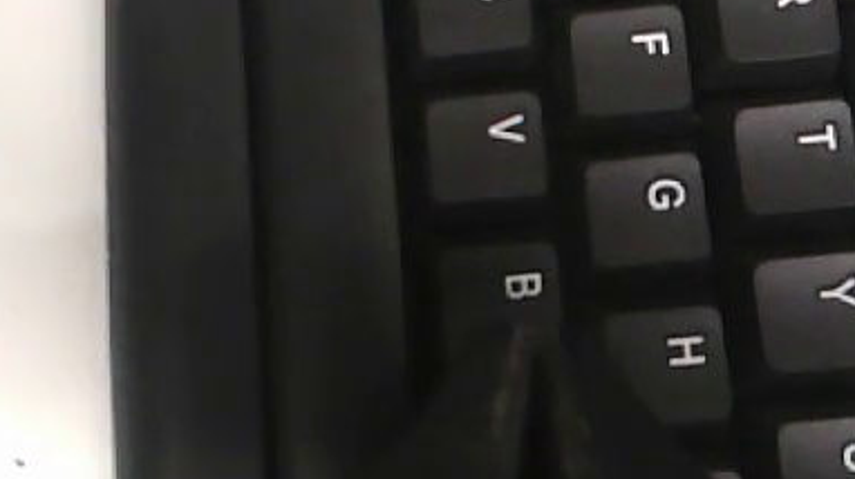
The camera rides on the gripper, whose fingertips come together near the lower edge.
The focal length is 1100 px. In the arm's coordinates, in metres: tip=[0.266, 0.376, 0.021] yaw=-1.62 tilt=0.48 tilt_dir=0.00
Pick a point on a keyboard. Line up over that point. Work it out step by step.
Keyboard: pixel (739, 23)
Where the gripper would land: (534, 450)
Offset right in the image ≈ 0.024 m
Offset up in the image ≈ 0.052 m
Image right, in the arm's axes = (cos(yaw), sin(yaw)) = (cos(-1.62), sin(-1.62)) = (-0.049, -0.999)
Image up, in the arm's axes = (-sin(yaw), cos(yaw)) = (0.999, -0.049)
Move = offset right · image right + offset up · image up = 0.024 · (-0.049, -0.999) + 0.052 · (0.999, -0.049) = (0.051, -0.027) m
Goal = tip + move = (0.266, 0.376) + (0.051, -0.027) = (0.317, 0.349) m
Distance to move = √(0.051² + (-0.027)²) = 0.058 m
Lined up before moving (within 0.02 m)? 0.058 ≥ 0.02, so no
